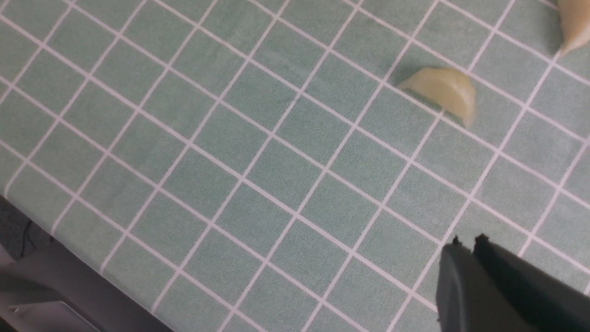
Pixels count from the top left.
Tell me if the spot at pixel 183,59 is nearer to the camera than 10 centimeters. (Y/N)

N

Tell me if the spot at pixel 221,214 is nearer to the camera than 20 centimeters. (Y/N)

N

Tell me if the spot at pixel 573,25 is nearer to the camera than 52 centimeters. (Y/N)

Y

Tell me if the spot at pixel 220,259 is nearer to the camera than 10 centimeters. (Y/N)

N

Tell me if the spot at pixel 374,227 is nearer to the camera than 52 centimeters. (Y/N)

Y

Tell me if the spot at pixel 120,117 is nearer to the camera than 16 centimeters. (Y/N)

N

